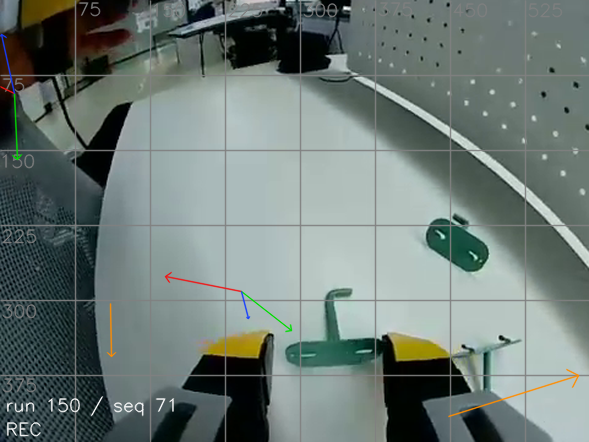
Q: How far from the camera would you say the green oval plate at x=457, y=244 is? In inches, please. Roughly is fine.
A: The camera is 5 inches from the green oval plate at x=457, y=244.
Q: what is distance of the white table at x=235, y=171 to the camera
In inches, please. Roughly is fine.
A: Somewhere near 9 inches.
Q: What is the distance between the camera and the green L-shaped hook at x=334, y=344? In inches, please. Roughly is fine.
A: The depth is 4 inches.
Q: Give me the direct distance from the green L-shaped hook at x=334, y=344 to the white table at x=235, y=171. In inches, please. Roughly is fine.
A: Somewhere around 6 inches.
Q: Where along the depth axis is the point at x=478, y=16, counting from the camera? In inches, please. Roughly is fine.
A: Looks like 6 inches.
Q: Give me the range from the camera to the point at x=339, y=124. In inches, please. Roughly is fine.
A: Roughly 11 inches.
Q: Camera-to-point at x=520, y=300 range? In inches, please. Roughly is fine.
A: It's roughly 5 inches from the lens.
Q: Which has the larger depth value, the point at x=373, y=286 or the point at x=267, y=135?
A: The point at x=267, y=135.
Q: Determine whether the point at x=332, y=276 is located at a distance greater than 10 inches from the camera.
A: no
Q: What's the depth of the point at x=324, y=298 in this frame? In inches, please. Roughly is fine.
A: About 5 inches.
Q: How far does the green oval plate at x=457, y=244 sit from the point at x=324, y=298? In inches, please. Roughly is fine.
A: Just about 4 inches.
